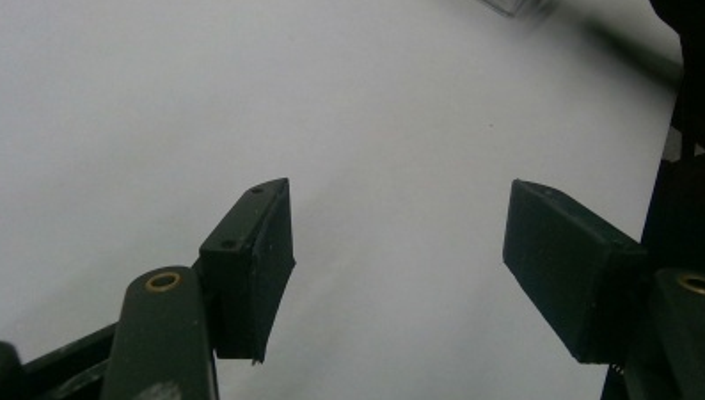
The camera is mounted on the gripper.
Hey, which is nearer the camera, point (389, 235) or point (544, 276)?
point (544, 276)
Compared with point (73, 48), is point (435, 11) closer to the camera?
nope
What is the depth value of point (469, 166) (inches)? Round it. Write numbers in words.
nine inches
Please report the distance between the lens and point (444, 354). I need it in inches. Round it. Write numbers in words.
seven inches
